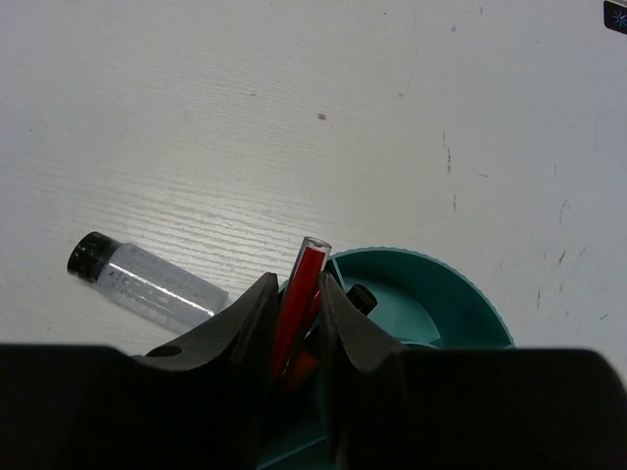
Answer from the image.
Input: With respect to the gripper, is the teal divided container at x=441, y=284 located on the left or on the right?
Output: right
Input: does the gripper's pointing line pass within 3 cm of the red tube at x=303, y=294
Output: Yes.
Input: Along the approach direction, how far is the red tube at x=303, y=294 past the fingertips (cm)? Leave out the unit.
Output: 0.6
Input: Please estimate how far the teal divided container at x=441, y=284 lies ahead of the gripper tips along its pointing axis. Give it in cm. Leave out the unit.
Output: 3.5
